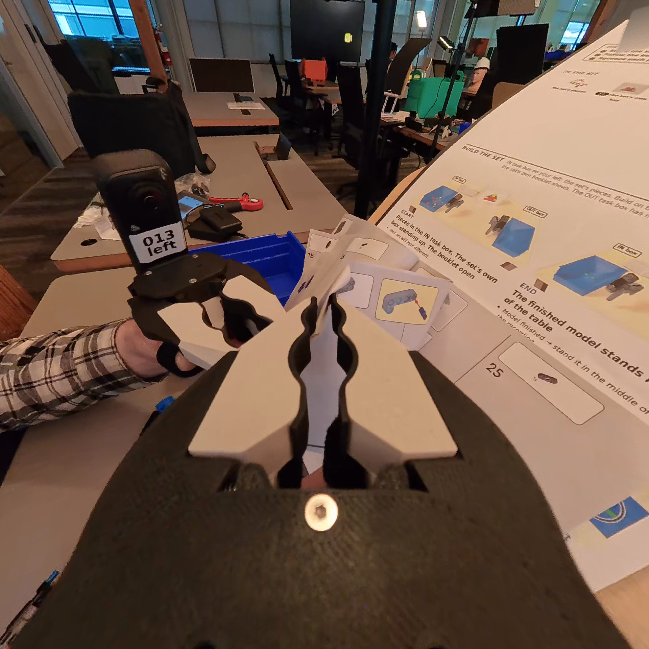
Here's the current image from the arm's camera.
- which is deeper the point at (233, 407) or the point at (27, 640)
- The point at (233, 407)
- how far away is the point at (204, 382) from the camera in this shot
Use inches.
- Approximately 3.2 inches
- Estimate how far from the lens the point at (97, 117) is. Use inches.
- Approximately 33.5 inches
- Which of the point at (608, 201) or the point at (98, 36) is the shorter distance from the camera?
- The point at (608, 201)
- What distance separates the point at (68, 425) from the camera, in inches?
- Approximately 15.4 inches
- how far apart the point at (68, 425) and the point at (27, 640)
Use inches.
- Approximately 19.4 inches
